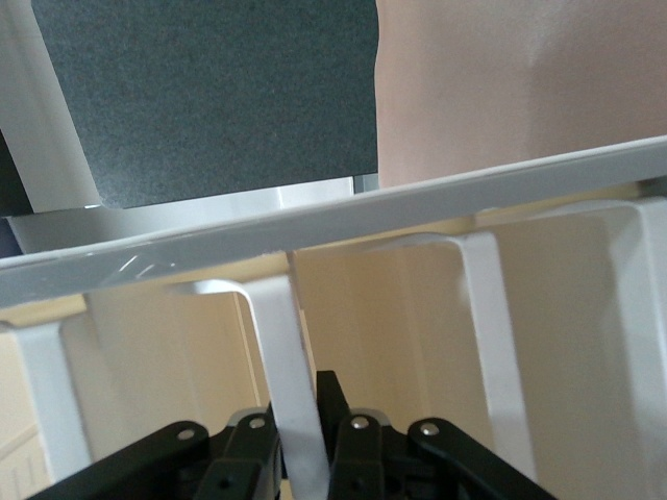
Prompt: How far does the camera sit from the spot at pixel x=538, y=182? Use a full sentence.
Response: The camera is separated from the spot at pixel x=538, y=182 by 0.126 metres.

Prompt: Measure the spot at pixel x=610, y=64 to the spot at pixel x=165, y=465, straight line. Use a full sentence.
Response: The distance separating the spot at pixel x=610, y=64 and the spot at pixel x=165, y=465 is roughly 0.230 metres.

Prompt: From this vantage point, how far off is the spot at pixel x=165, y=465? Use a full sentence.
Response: The estimated depth of the spot at pixel x=165, y=465 from the camera is 0.100 metres.

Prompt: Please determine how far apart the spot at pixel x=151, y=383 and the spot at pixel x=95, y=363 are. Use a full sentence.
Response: Measured point to point, the spot at pixel x=151, y=383 and the spot at pixel x=95, y=363 are 0.025 metres apart.

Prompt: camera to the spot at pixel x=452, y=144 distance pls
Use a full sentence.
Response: The picture puts the spot at pixel x=452, y=144 at a depth of 0.346 metres.

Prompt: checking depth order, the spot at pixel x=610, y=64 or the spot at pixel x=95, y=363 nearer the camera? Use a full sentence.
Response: In the depth comparison of the spot at pixel x=610, y=64 and the spot at pixel x=95, y=363, the closer one is the spot at pixel x=95, y=363.

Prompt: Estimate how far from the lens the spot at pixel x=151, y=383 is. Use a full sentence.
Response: The camera is separated from the spot at pixel x=151, y=383 by 0.143 metres.

